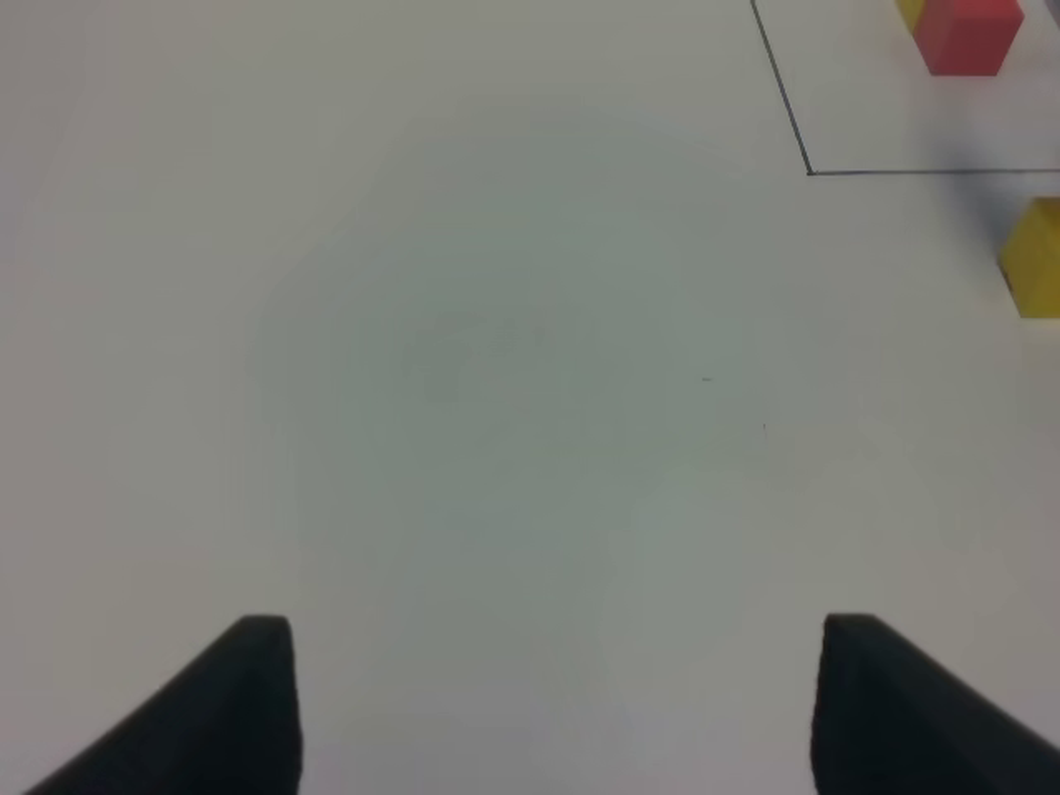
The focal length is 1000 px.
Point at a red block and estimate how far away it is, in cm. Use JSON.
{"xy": [966, 37], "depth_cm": 54.6}
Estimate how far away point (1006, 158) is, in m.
0.522
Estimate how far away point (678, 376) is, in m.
0.433
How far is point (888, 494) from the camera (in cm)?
40.2
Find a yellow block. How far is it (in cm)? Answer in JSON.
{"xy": [1032, 249], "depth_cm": 45.6}
